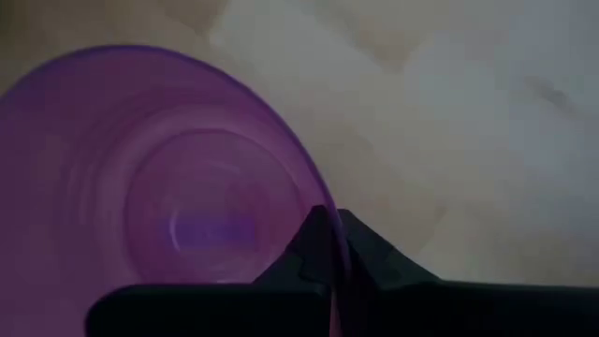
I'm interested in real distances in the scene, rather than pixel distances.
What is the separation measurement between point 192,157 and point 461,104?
16.3 centimetres

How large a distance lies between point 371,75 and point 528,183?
0.393 ft

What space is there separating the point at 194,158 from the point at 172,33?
73 mm

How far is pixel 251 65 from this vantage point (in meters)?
0.173

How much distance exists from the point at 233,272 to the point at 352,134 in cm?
10.4

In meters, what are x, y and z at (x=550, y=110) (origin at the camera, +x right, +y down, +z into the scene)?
(0.158, -0.037, 0.190)

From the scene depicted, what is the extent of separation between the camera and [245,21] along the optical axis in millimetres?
173

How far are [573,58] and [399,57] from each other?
115 mm

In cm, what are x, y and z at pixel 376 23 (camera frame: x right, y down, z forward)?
(4.5, -8.9, 18.3)

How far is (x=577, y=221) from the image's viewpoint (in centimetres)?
18.9

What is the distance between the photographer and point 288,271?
0.207ft

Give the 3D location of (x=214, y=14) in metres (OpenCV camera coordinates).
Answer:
(-0.050, -0.089, 0.172)

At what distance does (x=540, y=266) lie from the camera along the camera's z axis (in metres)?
0.187

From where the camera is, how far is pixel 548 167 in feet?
0.621

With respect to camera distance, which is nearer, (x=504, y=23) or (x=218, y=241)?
(x=218, y=241)

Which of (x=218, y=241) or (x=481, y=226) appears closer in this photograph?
(x=218, y=241)

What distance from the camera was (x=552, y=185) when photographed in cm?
18.9

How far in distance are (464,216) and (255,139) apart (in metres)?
0.135

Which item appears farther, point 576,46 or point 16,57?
point 576,46

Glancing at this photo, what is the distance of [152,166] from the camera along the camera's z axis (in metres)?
0.164

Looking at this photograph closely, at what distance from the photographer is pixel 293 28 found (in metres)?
0.177
